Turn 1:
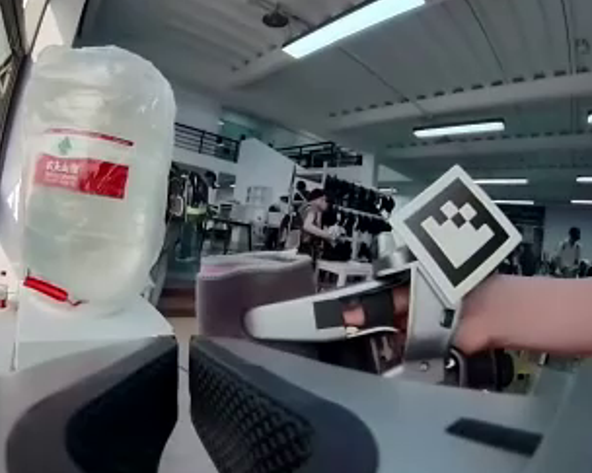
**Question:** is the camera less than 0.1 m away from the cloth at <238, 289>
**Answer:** no

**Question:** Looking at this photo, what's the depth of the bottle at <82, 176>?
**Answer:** 0.35 m

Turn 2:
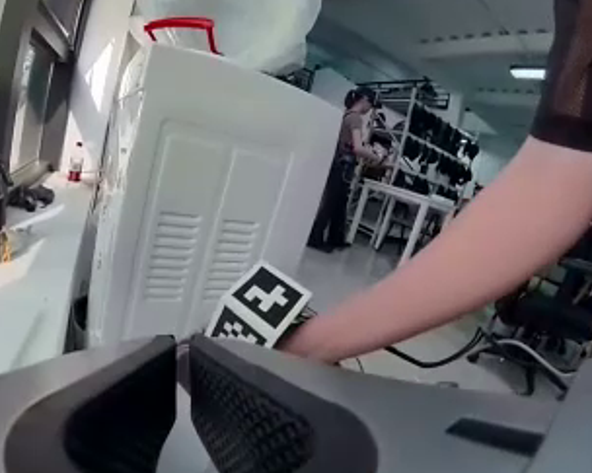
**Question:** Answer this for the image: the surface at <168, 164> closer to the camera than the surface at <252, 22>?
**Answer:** yes

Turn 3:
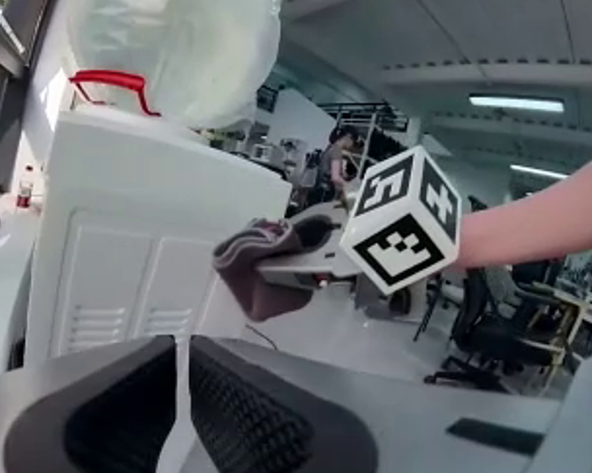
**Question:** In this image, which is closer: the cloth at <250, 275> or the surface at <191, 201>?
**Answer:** the surface at <191, 201>

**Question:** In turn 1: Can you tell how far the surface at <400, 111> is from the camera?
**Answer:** 3.94 m

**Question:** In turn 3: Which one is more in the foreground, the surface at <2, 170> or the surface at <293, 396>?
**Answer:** the surface at <293, 396>

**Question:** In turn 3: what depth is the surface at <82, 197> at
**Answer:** 0.20 m

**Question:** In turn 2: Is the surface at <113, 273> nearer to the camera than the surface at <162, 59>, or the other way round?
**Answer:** the surface at <162, 59>

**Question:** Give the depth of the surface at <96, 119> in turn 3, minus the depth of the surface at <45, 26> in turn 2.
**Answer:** -0.40 m

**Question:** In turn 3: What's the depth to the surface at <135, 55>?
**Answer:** 0.23 m

